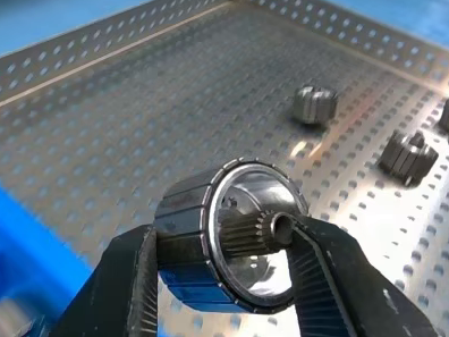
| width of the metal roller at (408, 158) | 3.4 centimetres |
